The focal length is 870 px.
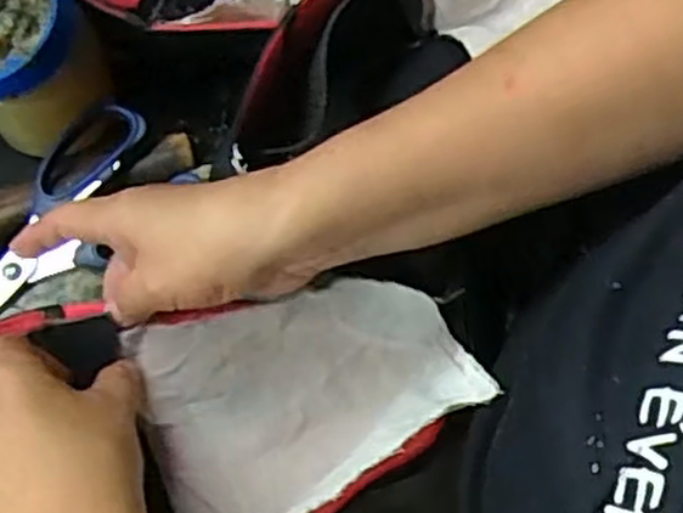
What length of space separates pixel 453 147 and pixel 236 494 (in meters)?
0.19

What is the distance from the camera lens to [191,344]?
0.42 m

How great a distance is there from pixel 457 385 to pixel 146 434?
0.14 metres

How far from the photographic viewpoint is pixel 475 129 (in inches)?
13.11

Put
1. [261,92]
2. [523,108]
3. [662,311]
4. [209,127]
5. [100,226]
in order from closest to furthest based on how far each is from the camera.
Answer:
1. [662,311]
2. [523,108]
3. [100,226]
4. [261,92]
5. [209,127]

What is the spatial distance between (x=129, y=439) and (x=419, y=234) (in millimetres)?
140

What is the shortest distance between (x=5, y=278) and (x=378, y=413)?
21.3 centimetres

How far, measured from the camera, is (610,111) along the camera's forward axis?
0.32 meters

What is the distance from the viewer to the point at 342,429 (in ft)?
1.38

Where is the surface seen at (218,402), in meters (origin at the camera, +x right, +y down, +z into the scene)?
(-0.059, 0.070, 0.424)

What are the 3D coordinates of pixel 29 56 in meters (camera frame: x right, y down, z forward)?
(-0.158, -0.102, 0.440)

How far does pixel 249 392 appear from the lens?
0.43 metres

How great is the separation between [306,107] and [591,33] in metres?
0.17

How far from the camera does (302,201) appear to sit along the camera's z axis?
1.125ft

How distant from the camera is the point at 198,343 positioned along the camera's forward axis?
41.9cm

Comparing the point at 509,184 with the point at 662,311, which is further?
the point at 509,184

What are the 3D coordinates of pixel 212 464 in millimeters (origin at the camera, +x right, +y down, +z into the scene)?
(-60, 96, 414)

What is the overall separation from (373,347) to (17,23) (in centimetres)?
24.4

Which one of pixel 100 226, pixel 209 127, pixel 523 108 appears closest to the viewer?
pixel 523 108

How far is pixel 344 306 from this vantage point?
0.43 meters

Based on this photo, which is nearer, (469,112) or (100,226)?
(469,112)

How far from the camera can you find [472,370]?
39.7cm

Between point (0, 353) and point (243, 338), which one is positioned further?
point (243, 338)
